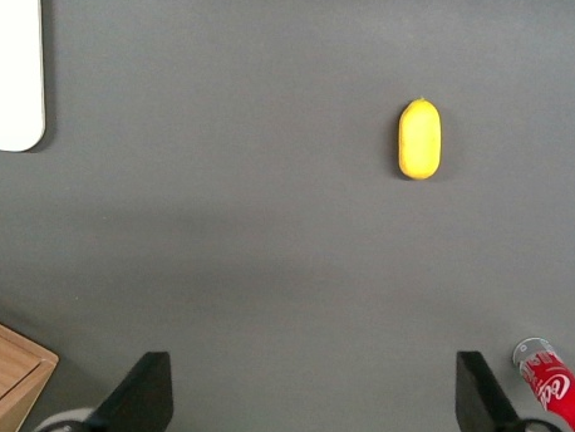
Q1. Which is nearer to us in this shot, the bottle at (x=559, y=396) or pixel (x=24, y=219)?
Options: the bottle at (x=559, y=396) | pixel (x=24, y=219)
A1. the bottle at (x=559, y=396)

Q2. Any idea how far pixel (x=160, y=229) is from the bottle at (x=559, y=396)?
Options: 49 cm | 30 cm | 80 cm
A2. 49 cm

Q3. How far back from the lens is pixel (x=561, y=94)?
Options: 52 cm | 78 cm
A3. 52 cm

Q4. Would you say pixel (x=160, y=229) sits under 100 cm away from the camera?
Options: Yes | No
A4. Yes

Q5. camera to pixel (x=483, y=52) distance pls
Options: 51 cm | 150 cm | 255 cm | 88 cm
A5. 51 cm

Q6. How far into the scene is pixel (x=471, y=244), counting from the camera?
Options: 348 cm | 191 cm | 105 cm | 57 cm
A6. 57 cm

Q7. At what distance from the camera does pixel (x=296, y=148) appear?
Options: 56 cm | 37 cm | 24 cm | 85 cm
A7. 56 cm

